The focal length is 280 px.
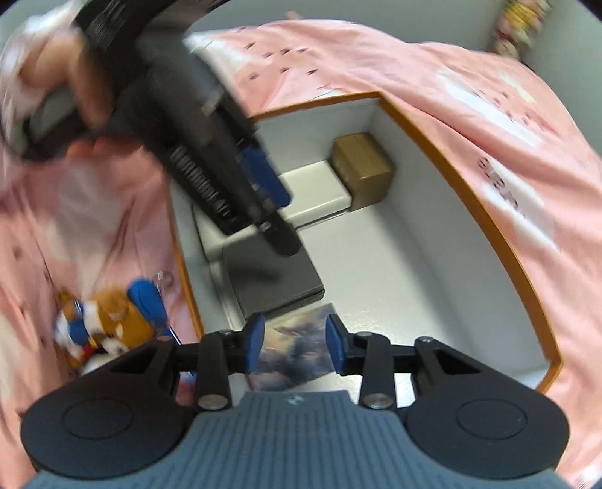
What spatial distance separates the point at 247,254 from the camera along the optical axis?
25.1cm

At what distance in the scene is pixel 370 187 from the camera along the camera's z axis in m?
0.28

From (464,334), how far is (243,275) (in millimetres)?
226

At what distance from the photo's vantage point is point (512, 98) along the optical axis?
0.43 meters

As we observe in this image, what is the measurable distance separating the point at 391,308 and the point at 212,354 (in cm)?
21.6

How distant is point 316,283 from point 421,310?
11.2 centimetres

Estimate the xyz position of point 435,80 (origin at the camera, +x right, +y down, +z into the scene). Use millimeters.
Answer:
(234, -290, 364)

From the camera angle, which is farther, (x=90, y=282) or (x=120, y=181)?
(x=120, y=181)

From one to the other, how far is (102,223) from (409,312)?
33.6cm

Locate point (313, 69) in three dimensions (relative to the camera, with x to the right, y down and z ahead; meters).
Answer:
(0.029, -0.302, 0.390)

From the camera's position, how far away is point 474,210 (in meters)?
0.19

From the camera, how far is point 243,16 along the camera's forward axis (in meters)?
0.92

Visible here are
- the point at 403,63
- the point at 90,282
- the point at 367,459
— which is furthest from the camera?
the point at 403,63

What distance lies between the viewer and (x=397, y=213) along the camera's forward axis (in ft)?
0.97

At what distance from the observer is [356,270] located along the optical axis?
27.6cm

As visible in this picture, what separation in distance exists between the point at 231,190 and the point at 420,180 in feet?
0.62

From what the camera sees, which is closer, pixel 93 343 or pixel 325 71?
pixel 93 343

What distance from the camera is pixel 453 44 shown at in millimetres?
1175

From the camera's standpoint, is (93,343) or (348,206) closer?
(93,343)

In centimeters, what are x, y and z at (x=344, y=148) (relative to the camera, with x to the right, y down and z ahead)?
(5.0, -10.9, 27.4)

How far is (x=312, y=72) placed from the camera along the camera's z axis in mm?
389

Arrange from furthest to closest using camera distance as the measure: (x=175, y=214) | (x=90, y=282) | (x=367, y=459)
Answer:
(x=90, y=282) > (x=175, y=214) > (x=367, y=459)

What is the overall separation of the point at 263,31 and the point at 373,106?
1.050ft
